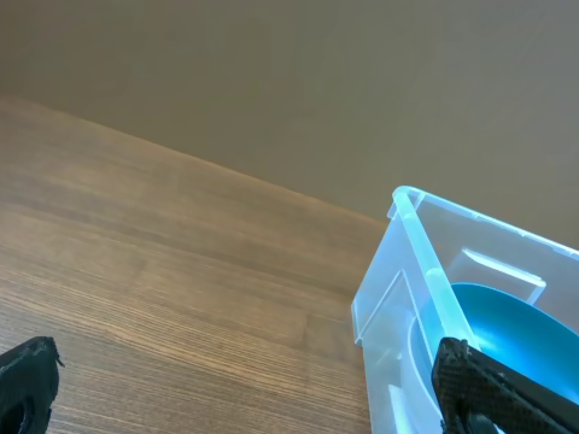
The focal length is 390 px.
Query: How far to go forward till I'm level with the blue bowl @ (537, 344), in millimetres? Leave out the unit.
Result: 200
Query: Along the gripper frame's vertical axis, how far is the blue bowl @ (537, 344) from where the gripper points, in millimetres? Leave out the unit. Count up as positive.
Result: -190
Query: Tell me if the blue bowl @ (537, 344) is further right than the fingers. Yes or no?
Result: Yes
